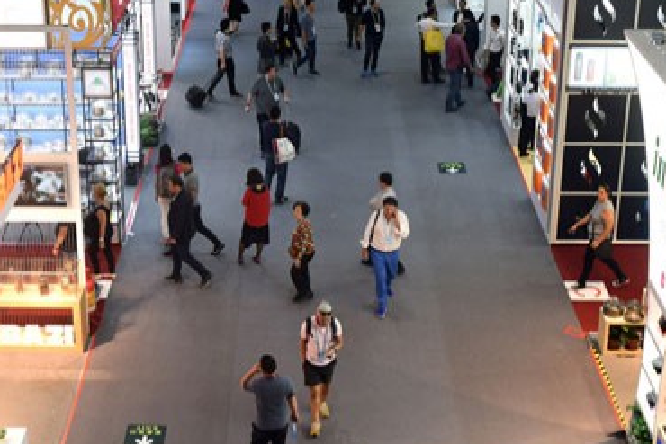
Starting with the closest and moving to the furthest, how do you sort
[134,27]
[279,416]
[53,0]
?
[279,416] < [53,0] < [134,27]

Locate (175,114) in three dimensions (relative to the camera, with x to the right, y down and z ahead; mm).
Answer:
(-1865, -1279, 15110)

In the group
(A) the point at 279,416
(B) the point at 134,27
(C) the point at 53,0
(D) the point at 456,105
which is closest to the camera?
(A) the point at 279,416

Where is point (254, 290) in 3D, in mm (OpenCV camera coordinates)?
(-684, 591, 11235)

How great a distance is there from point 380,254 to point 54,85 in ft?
10.1

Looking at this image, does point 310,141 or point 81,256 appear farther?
point 310,141

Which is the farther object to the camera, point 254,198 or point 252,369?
point 254,198

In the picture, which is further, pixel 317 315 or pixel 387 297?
pixel 387 297

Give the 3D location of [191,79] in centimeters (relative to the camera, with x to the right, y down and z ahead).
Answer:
(-180, -181, 1627)

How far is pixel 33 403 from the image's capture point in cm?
961

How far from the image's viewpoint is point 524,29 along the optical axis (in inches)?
528

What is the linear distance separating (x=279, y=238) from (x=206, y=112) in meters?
3.47

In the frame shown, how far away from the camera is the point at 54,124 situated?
1080 cm

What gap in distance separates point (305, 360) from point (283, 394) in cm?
80

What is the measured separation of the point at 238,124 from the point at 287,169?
1659 millimetres

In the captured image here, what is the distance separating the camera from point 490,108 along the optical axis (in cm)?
1543

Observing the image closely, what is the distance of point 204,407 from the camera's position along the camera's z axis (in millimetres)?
9578

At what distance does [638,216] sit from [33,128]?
221 inches

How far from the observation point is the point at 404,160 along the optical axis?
14.0m

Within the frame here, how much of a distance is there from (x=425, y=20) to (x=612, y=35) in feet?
16.1

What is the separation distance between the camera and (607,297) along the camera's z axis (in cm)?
1115

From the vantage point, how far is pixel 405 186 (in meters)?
13.3

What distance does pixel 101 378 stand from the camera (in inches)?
391
